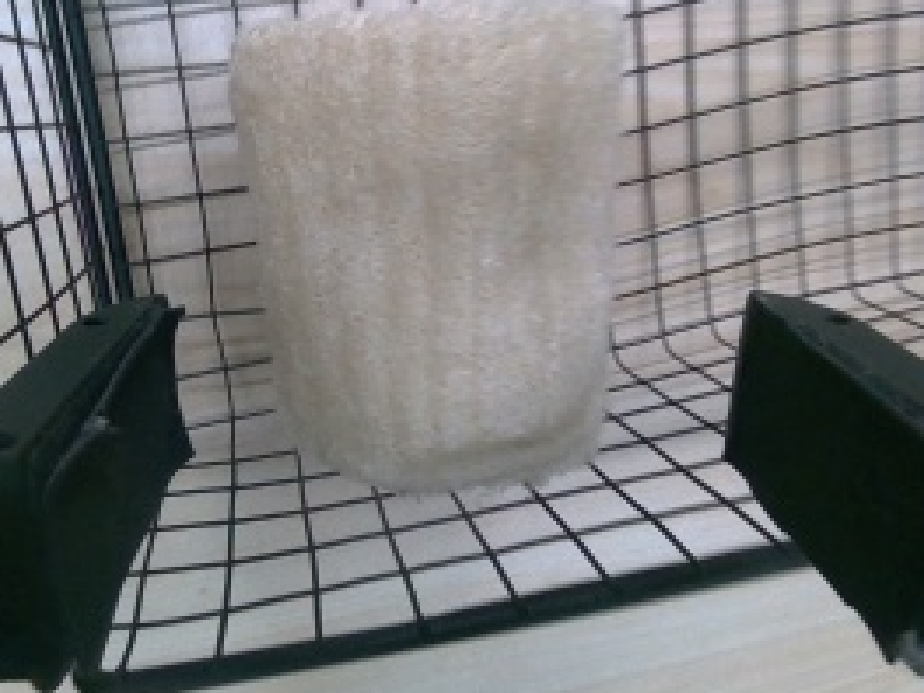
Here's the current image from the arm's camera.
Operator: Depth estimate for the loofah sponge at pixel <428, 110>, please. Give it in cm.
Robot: It's about 10.4 centimeters away.
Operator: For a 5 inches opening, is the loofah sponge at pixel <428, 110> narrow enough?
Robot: yes
